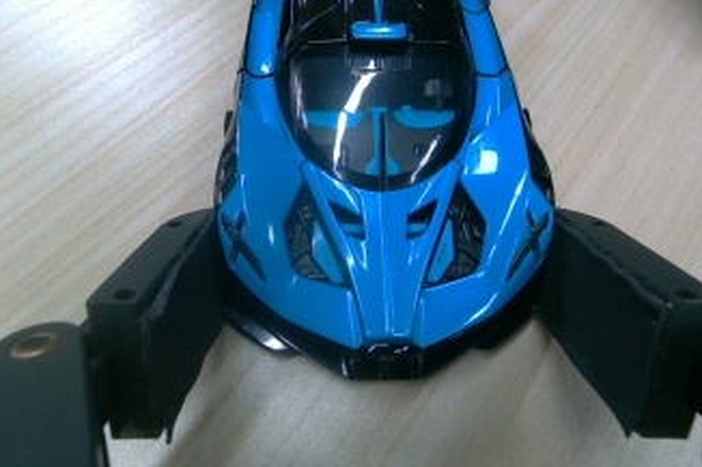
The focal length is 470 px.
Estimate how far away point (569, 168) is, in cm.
12.6
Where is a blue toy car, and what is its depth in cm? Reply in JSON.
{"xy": [386, 181], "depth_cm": 8.0}
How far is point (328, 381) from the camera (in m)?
0.100
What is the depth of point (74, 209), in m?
0.120
